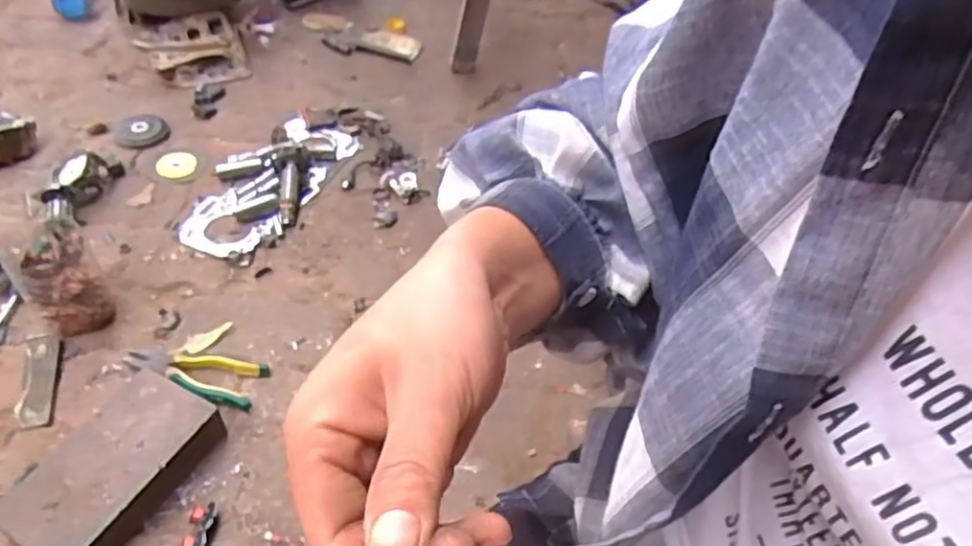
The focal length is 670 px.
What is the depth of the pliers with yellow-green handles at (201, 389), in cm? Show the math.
Endpoints: (130, 351), (259, 378)
Real size ≈ 16.8 cm
Size in the image = √((259 - 130)² + (378 - 351)²) = 132 px
Depth = focal length · real size / size in the image = 670 · 16.8 / 132 = 85.3 cm
